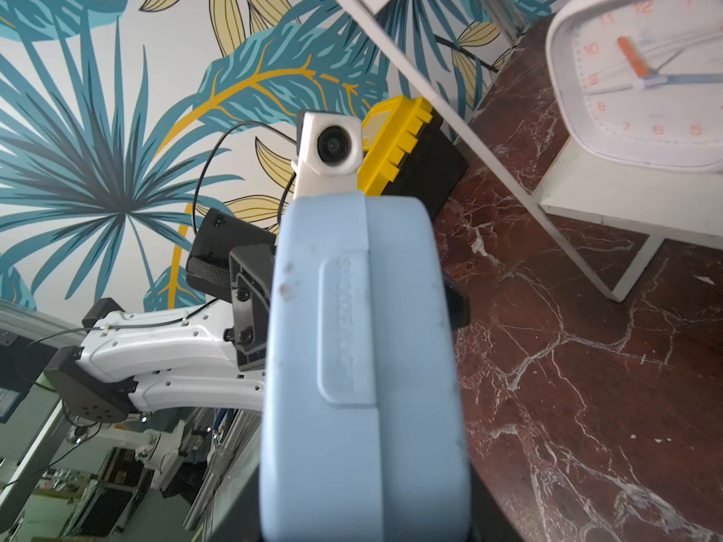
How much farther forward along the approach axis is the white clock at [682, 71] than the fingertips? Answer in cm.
The white clock at [682, 71] is 9.6 cm ahead.
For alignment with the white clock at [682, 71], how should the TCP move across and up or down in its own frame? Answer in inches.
It's 5.5 in right and 3.8 in up in the gripper's frame.
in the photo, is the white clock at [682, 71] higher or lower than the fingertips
In the photo, the white clock at [682, 71] appears higher than the fingertips.
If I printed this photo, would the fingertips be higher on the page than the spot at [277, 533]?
Yes.
